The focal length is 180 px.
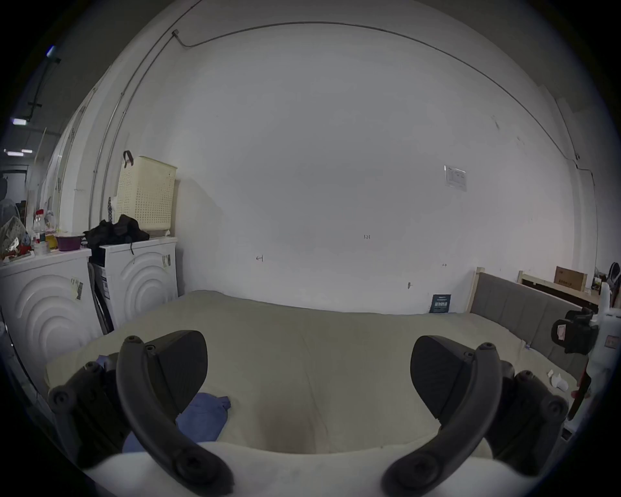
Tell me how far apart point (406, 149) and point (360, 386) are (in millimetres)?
1318

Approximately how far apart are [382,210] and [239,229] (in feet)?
2.975

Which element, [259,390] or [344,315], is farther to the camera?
[344,315]

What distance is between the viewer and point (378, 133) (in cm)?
100.4

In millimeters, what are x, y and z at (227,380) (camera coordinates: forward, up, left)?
(430, -399, 253)

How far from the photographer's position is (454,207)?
102.9 cm

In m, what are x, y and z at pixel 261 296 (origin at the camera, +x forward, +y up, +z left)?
(1.154, -0.310, 0.322)

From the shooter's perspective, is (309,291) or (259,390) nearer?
(259,390)

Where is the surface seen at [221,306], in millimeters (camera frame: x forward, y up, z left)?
(946, -327, 513)

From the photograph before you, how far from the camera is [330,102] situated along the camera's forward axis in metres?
0.992

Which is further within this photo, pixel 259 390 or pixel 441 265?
pixel 441 265

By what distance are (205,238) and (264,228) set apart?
44.7cm

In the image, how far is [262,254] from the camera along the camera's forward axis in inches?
44.47

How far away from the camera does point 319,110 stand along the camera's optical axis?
100.4cm

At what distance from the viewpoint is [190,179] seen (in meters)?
1.101

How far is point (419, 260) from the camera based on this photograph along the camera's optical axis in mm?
1083

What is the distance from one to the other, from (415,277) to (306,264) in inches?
28.92

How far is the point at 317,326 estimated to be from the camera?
87.8cm

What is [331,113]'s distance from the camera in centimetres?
100.3

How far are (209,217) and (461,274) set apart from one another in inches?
73.61

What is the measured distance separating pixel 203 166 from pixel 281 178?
60.7cm
